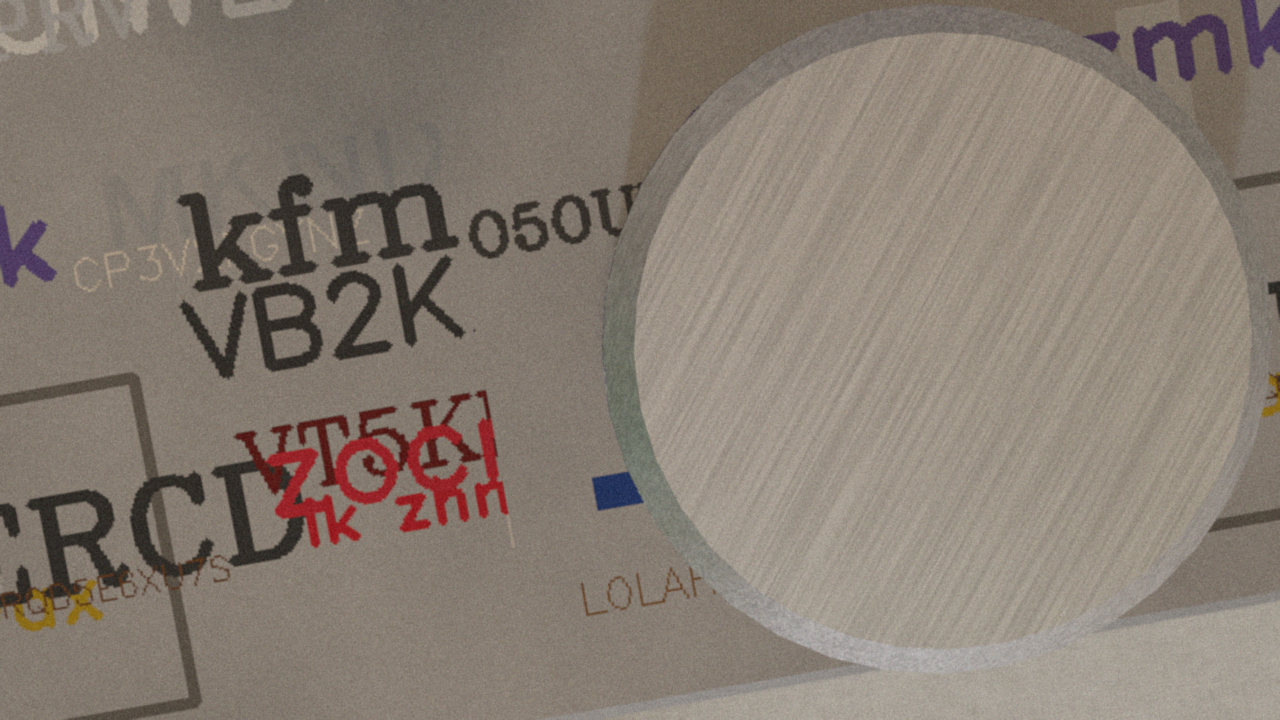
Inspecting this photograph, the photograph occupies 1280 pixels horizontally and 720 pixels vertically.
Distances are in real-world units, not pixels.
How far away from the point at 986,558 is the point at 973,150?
0.051 m

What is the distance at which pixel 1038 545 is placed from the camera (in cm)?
21.6

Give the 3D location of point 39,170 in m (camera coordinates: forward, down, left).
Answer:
(0.248, -0.027, 0.086)

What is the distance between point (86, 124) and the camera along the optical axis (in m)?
0.248

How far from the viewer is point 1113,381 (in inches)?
8.47

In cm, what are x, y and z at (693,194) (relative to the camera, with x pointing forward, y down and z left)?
(21.4, -2.0, -0.7)

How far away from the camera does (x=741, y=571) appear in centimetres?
21.6

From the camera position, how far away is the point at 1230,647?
0.987m

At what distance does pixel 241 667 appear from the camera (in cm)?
25.2

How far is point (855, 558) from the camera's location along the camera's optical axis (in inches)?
8.52

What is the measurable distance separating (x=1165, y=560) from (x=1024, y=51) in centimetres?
6.6

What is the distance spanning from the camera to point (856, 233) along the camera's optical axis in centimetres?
21.4

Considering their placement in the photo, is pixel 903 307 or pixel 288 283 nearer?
pixel 903 307

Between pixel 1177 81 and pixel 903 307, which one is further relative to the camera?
pixel 1177 81

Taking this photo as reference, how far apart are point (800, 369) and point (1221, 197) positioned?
0.057 meters

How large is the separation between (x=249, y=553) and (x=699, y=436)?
0.076 meters

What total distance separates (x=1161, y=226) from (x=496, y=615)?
0.355 ft

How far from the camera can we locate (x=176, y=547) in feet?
0.824

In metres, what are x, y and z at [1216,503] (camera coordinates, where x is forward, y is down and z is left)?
(0.218, 0.018, -0.073)

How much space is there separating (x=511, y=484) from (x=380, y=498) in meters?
0.019

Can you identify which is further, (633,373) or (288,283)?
(288,283)
